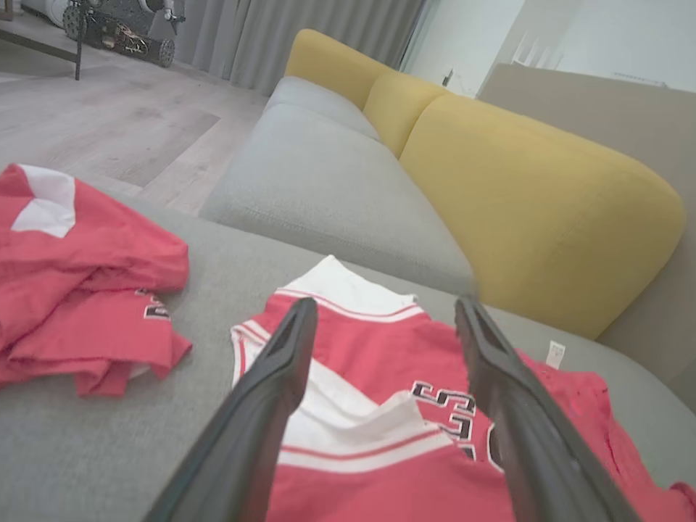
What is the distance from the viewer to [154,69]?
268.7cm

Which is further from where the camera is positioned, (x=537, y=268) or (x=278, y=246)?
(x=537, y=268)

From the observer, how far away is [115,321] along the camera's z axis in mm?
239

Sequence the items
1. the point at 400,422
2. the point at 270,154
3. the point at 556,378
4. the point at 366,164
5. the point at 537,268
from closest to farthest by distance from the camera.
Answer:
the point at 400,422
the point at 556,378
the point at 537,268
the point at 270,154
the point at 366,164

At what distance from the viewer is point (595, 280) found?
672 millimetres

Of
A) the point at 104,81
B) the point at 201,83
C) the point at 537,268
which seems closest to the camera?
the point at 537,268

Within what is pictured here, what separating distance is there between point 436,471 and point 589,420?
0.241 meters

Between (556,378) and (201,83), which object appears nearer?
(556,378)

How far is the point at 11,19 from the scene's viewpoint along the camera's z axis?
7.758ft

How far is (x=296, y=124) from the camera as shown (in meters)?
1.161

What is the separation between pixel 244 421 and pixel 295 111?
1.444 meters

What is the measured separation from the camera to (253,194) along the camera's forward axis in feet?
2.100

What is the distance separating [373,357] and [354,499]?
0.418ft

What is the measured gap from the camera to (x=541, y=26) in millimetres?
1623

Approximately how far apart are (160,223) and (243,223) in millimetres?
210

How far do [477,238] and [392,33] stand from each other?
3.234 meters

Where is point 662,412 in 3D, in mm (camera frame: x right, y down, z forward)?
(463, 223, 457)

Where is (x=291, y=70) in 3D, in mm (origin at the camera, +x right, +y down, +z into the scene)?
(-409, -1409, 2713)

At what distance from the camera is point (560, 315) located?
72.0 cm

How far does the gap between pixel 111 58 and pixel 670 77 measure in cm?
308.1

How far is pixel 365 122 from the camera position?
2045 millimetres

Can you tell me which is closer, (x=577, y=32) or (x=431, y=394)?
(x=431, y=394)

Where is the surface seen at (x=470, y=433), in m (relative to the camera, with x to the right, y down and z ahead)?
(0.101, 0.144, 0.279)
